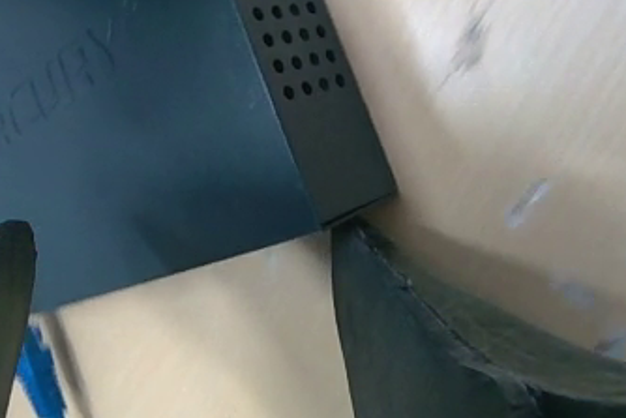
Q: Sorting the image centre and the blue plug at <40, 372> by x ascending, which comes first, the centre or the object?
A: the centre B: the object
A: B
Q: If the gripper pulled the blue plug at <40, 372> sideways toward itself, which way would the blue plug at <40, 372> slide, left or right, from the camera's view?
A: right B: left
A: A
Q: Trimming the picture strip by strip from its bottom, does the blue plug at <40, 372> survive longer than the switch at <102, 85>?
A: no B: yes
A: A
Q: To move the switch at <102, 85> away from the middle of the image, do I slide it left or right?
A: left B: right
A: A
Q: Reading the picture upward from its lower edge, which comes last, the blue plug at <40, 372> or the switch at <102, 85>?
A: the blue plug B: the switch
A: B
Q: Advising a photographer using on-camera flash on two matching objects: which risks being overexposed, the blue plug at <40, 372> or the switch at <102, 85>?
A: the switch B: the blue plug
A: A
